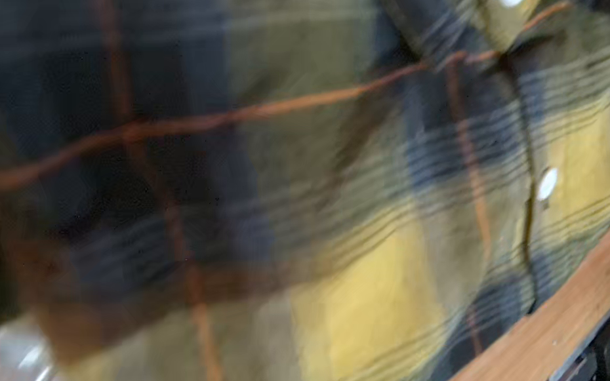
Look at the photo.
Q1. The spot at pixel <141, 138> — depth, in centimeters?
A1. roughly 11.9 cm

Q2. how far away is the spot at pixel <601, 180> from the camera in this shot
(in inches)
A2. roughly 7.2 in

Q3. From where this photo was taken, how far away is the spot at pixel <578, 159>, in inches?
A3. roughly 6.8 in

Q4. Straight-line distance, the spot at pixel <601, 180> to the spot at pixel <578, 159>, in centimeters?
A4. roughly 2.4 cm

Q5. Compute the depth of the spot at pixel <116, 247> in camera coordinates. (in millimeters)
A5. roughly 120 mm

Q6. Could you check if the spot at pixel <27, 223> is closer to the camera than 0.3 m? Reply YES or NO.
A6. YES

